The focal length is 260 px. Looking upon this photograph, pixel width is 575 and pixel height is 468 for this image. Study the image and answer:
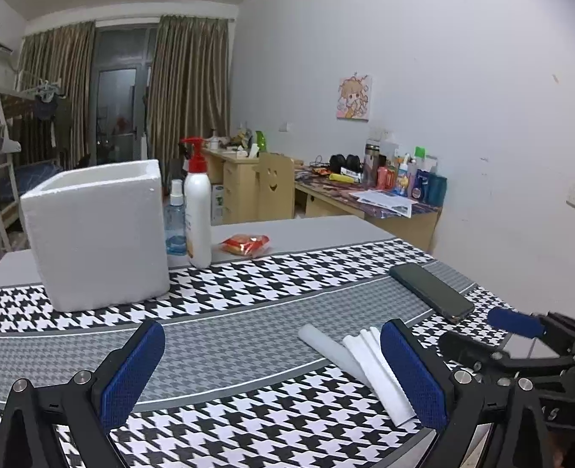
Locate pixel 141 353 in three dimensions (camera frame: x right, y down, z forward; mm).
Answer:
(-54, 44, 79)

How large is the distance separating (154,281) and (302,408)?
229 millimetres

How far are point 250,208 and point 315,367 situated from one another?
179.8 centimetres

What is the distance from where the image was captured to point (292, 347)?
0.265 meters

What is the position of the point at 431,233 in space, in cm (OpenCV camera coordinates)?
(71.4, -0.9, 115.5)

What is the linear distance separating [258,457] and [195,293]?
23.5 cm

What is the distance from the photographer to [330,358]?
248 millimetres

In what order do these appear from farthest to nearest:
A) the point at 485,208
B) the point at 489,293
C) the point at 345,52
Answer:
the point at 345,52, the point at 485,208, the point at 489,293

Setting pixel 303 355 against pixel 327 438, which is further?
pixel 303 355

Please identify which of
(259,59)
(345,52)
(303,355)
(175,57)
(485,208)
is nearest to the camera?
(303,355)

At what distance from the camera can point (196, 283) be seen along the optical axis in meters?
0.358

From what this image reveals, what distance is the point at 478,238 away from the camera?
3.123 ft

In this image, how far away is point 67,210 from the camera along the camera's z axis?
207 mm

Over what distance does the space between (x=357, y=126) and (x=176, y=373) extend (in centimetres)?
164.6

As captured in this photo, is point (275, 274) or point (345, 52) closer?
point (275, 274)

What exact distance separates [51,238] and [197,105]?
3.746 m

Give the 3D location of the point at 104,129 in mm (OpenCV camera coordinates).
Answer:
(-2581, -1542, 2850)

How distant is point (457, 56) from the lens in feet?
2.758

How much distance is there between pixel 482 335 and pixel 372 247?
0.306m

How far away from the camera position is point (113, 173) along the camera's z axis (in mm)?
344

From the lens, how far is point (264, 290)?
0.362m

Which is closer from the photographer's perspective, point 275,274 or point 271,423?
point 271,423

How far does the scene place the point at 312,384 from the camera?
0.220 m
